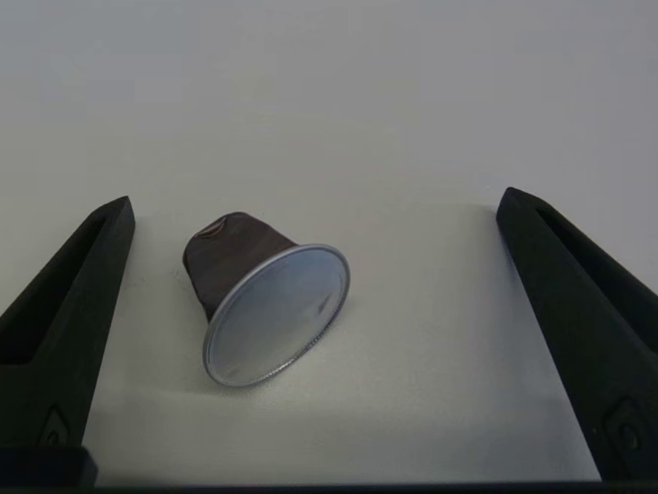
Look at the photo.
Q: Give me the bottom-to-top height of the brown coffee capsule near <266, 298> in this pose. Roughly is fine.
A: Approx. 33mm.
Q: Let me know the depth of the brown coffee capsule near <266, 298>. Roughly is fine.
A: Approx. 92mm.
